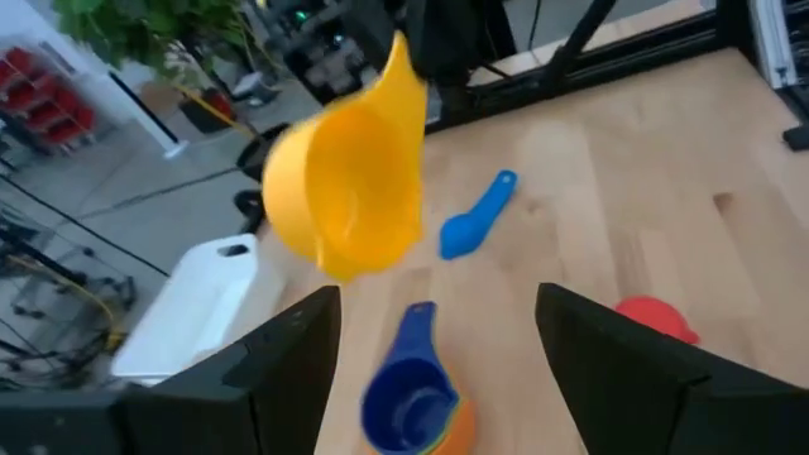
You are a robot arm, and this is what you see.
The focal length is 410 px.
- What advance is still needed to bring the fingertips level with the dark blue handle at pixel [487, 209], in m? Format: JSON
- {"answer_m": 0.367}
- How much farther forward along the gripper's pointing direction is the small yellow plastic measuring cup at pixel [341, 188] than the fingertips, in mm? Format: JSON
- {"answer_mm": 70}
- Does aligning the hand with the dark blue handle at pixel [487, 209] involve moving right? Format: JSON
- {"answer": true}
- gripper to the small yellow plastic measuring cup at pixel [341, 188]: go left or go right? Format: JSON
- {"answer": "left"}
